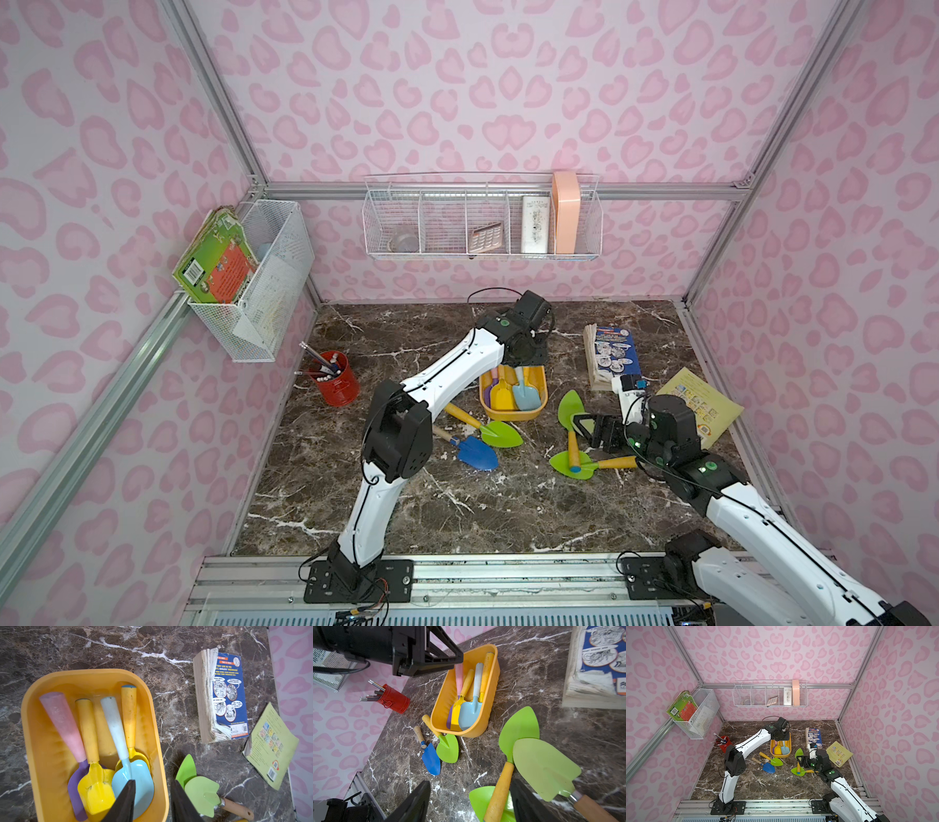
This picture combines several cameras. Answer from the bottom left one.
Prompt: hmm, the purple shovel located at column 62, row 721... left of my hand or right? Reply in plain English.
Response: The lateral correction needed for the purple shovel located at column 62, row 721 is to the left.

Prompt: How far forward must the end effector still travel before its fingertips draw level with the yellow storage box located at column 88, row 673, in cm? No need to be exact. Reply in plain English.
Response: The yellow storage box located at column 88, row 673 lies ahead of the gripper tips, along the gripper axis, by 10 cm.

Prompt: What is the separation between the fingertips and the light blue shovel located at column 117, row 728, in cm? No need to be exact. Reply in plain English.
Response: The Euclidean distance from the gripper fingertips to the light blue shovel located at column 117, row 728 is 11 cm.

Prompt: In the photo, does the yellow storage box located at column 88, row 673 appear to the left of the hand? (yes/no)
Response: yes

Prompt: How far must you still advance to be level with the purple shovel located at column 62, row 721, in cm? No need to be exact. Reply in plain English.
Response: Measured along the approach axis, the fingertips are short of the purple shovel located at column 62, row 721 by 7 cm.

